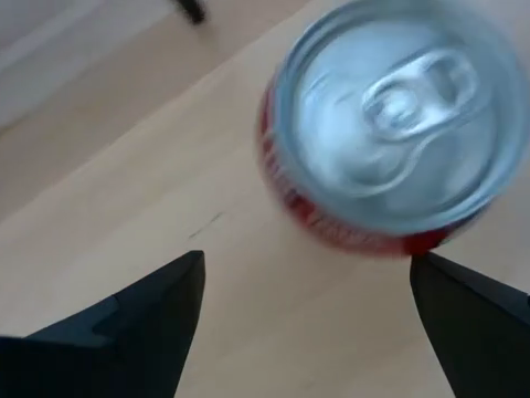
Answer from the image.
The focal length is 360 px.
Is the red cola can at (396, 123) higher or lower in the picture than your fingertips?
higher
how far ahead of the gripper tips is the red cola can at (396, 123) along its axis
~6 mm
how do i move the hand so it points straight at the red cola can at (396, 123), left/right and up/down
right 25 mm; up 42 mm
